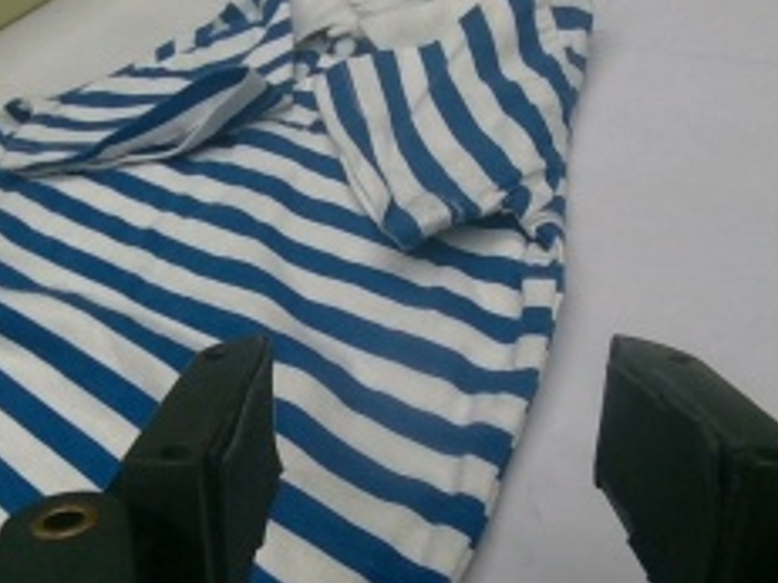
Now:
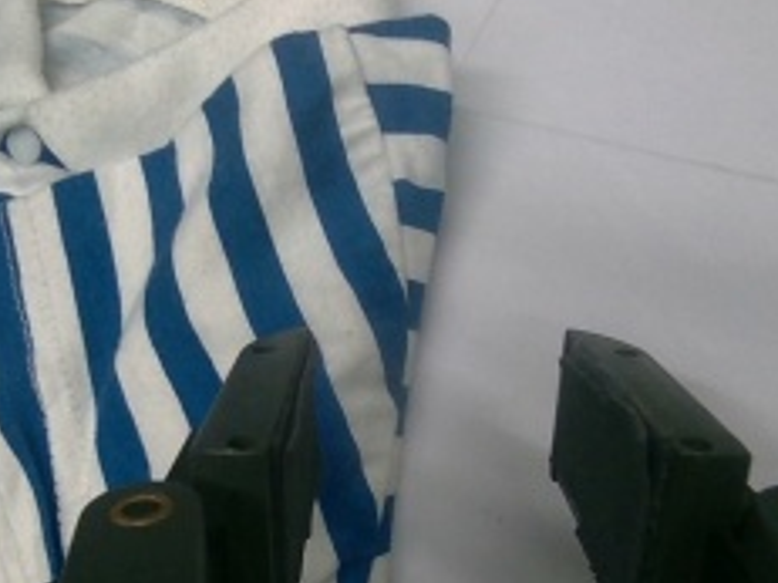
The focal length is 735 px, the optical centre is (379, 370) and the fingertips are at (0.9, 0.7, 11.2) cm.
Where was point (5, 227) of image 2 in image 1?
[346, 71]
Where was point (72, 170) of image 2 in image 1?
[381, 49]
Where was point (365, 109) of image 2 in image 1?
[549, 16]
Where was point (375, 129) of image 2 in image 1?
[553, 26]
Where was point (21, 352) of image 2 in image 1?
[359, 118]
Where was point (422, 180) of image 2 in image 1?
[577, 49]
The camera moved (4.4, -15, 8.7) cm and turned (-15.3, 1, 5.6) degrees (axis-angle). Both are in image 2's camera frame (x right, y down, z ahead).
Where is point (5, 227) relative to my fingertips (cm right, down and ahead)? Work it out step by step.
Same point in image 1: (346, 71)
Lens distortion: small
Corrected for the turn = (346, 71) rotated by (15.3, -1, -5.6) degrees = (282, -186)
Shift in y = -186 - 227 = -413 px
Pixels from centre = -186 - 370 = -556 px
Depth = (focal length · move down - pixels from centre · move ahead) / shift = (735 · (-15) - (-556) · 8.7) / (-413) = (-11025 - (-4837.2)) / (-413) = -6187.8 / (-413) = 15.0 cm
Right of the camera = (x - centre x) · depth / focal length = (5 - 379) · 15.0 / 735 = -7.6 cm
Down from the camera = (y - centre y) · depth / focal length = (227 - 370) · 15.0 / 735 = -2.9 cm
Offset = (right, down, depth) - fingertips = (-7.6, -2.9, 15.0) - (0.9, 0.7, 11.2) = (-8.5, -3.6, 3.8) cm
Between the fingers? no
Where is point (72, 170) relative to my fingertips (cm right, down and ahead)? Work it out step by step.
Same point in image 1: (381, 49)
Lens distortion: small
Corrected for the turn = (381, 49) rotated by (15.3, -1, -5.6) degrees = (320, -220)
Shift in y = -220 - 170 = -390 px
Pixels from centre = -220 - 370 = -590 px
Depth = (focal length · move down - pixels from centre · move ahead) / shift = (735 · (-15) - (-590) · 8.7) / (-390) = (-11025 - (-5133)) / (-390) = -5892 / (-390) = 15.1 cm
Right of the camera = (x - centre x) · depth / focal length = (72 - 379) · 15.1 / 735 = -6.3 cm
Down from the camera = (y - centre y) · depth / focal length = (170 - 370) · 15.1 / 735 = -4.1 cm
Offset = (right, down, depth) - fingertips = (-6.3, -4.1, 15.1) - (0.9, 0.7, 11.2) = (-7.2, -4.8, 3.9) cm
Between the fingers? no
